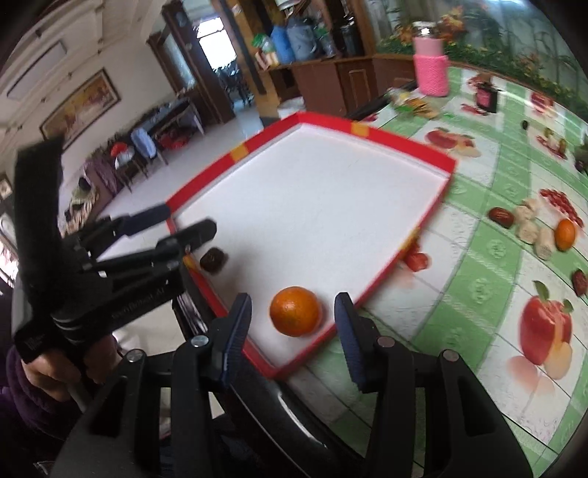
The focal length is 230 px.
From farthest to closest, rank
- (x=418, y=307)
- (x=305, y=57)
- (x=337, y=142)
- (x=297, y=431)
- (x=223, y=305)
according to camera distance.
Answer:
(x=305, y=57), (x=337, y=142), (x=223, y=305), (x=418, y=307), (x=297, y=431)

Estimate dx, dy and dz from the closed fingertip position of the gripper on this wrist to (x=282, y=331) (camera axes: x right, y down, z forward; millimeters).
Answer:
(-7, 22, 13)

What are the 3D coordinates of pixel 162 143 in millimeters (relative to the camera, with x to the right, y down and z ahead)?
(-2303, -1769, 3301)

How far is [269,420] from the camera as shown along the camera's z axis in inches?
4.67

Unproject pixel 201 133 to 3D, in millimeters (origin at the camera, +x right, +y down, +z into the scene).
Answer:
(-1543, -1856, 3330)

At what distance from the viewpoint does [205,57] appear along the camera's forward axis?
7.960 feet

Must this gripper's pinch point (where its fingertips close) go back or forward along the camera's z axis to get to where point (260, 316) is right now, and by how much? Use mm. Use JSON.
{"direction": "forward", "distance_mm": 42}

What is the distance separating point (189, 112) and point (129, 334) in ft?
11.061

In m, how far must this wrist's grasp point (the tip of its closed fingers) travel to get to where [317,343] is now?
0.032

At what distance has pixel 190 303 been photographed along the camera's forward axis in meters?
0.202

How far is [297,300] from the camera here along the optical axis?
0.142 m

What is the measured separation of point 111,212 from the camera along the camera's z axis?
272.9 cm

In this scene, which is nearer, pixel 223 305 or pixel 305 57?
pixel 223 305

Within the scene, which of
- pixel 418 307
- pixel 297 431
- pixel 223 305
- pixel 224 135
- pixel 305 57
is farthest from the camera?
pixel 224 135

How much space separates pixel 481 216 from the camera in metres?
0.164

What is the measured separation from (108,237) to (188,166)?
2800 mm

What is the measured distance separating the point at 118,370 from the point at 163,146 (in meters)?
4.385

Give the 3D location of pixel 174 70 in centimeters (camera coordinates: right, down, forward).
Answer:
(-230.6, -338.4, 303.2)

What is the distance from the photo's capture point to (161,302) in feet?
0.349

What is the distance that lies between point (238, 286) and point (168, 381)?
5.20 inches

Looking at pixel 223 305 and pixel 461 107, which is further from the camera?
pixel 461 107

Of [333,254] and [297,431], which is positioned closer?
[297,431]

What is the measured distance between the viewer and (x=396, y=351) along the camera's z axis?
0.068 m

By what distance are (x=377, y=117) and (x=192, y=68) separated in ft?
12.001

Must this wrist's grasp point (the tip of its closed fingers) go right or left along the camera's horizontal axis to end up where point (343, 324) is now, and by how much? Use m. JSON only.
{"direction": "right", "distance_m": 0.022}

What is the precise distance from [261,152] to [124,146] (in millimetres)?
3631

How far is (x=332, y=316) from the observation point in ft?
0.512
